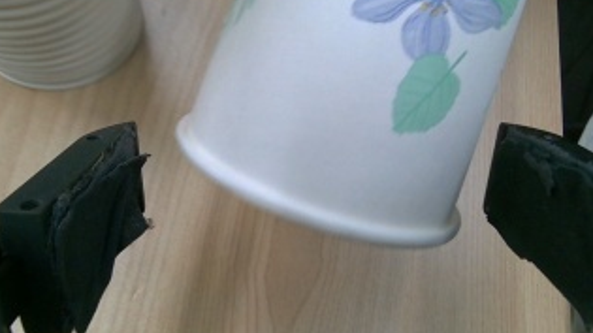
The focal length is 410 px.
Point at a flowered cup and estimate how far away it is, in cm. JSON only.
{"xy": [332, 123], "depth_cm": 7.2}
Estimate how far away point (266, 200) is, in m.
0.075
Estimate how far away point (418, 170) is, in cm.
7.6
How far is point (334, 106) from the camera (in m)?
0.071
